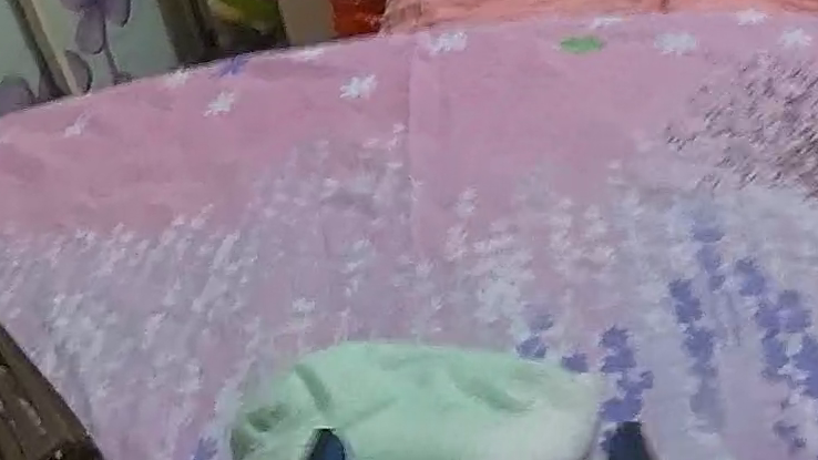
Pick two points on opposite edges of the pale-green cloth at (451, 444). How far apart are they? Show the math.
Actual size ≈ 8.2 cm
Edges: (232, 444), (591, 444)
Size in pixels = 591 − 232 = 359 px
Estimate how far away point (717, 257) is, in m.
0.215
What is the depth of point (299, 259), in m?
0.239
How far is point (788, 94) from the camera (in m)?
0.279
